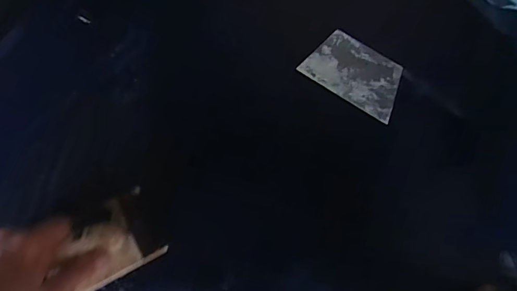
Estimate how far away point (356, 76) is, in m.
0.593
